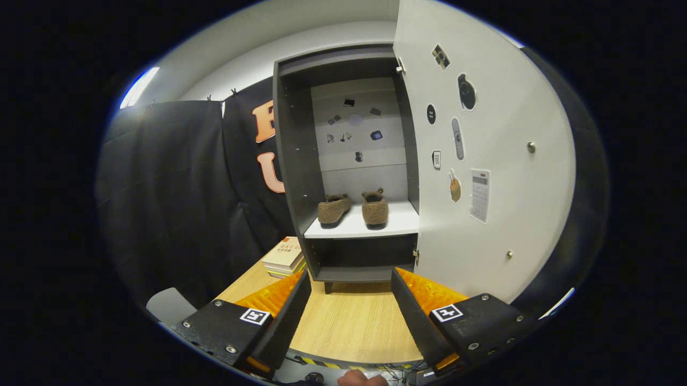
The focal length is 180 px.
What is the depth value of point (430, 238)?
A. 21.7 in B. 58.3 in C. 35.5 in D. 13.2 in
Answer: D
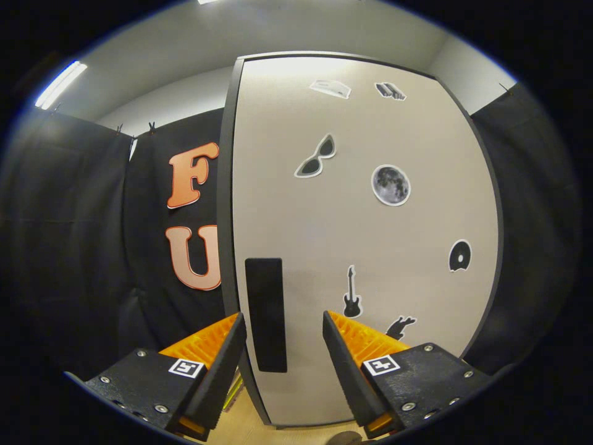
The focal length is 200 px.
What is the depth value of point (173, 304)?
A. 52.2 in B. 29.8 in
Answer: B
